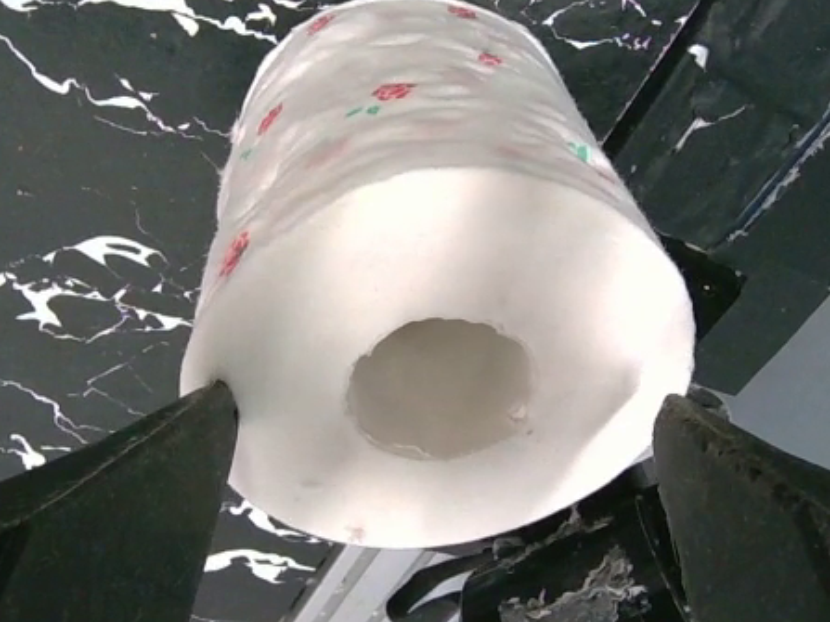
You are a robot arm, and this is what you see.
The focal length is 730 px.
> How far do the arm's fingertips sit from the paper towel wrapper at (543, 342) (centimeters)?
2.5 cm
